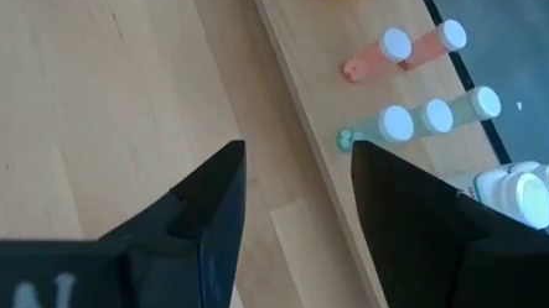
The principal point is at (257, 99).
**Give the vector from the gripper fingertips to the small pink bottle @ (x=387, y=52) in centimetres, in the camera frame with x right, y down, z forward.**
(9.0, -5.3, 19.9)

